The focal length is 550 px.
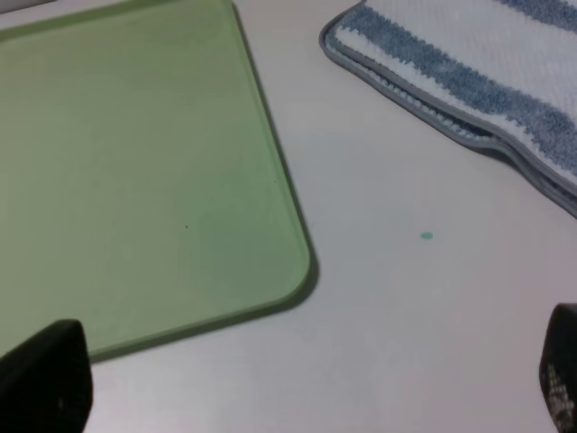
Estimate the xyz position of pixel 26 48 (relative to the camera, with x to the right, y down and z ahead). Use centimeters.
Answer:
(-26.5, -16.9, 56.0)

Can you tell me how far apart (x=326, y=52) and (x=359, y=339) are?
0.276 metres

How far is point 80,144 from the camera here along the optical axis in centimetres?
47.5

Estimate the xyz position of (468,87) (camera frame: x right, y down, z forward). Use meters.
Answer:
(0.141, -0.101, 0.434)

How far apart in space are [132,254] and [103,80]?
20.0 cm

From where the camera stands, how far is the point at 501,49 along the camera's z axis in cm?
45.5

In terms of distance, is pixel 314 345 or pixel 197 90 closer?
pixel 314 345

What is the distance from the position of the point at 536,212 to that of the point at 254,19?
12.70 inches

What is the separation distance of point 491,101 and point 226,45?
251 millimetres

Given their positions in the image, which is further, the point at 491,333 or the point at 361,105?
the point at 361,105

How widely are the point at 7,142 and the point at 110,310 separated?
210 millimetres

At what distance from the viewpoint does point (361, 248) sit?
390 millimetres

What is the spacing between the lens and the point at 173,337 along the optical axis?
36.7 centimetres

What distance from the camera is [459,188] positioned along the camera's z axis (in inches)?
16.24

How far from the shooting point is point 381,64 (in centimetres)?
46.9

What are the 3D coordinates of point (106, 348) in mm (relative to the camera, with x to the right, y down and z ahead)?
(-121, 88, 367)

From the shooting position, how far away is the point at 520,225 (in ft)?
1.275

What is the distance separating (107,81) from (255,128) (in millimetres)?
157

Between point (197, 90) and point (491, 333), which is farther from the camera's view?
point (197, 90)

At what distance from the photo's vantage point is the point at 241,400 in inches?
13.37

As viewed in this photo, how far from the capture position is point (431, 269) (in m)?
0.375
